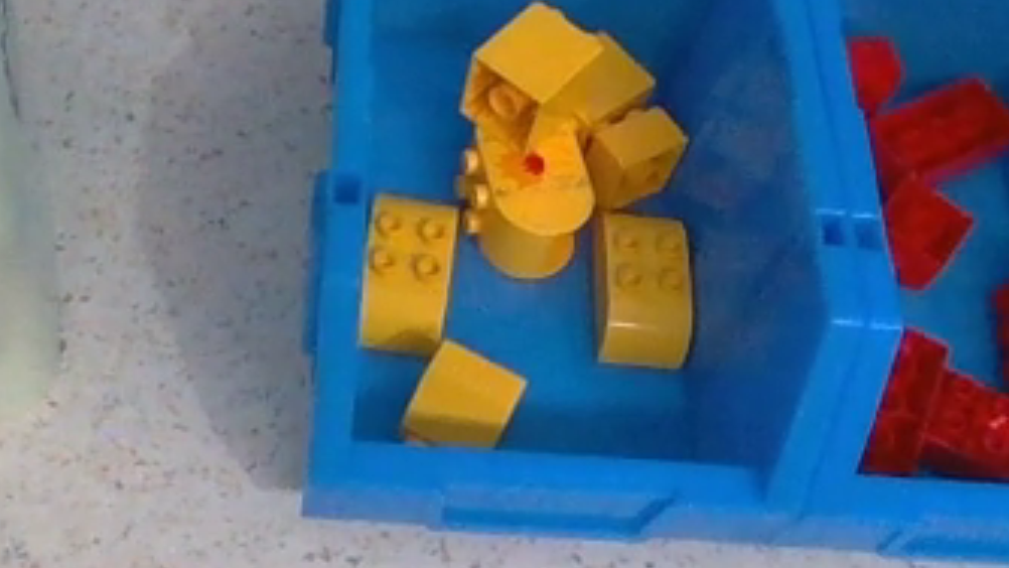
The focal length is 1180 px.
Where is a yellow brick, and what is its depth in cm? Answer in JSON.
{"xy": [644, 285], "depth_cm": 43.1}
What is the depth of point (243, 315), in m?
0.433
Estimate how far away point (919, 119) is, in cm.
48.2
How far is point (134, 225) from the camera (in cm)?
44.6
